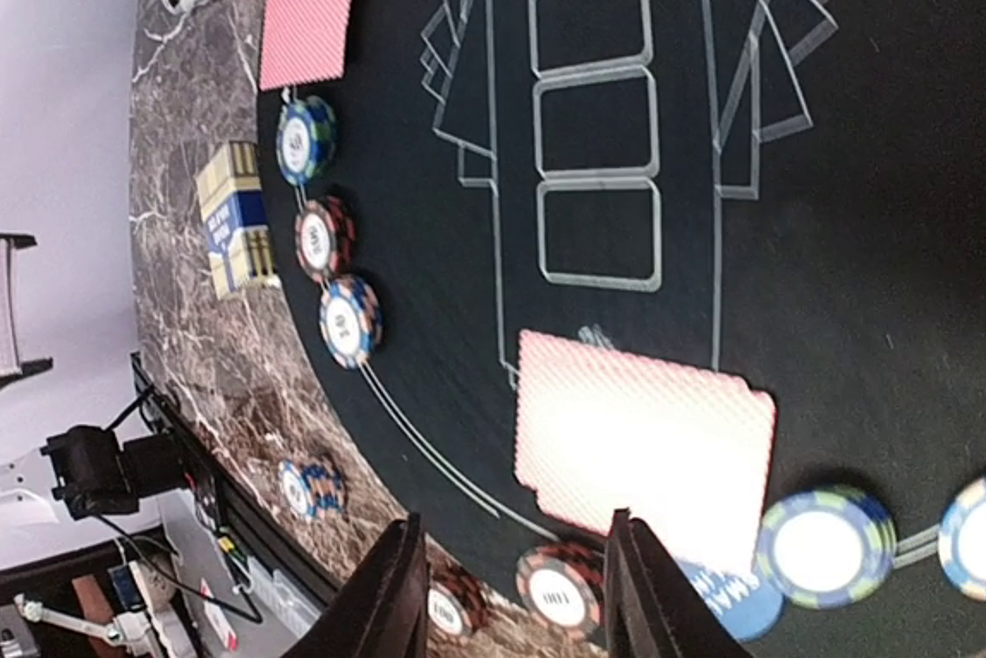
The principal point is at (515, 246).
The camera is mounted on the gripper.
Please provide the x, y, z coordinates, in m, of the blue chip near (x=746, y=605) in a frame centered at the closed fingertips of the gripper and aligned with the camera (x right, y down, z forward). (0.077, 0.068, 0.068)
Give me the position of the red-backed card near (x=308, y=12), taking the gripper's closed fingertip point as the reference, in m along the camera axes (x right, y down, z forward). (-0.107, -0.173, 0.182)
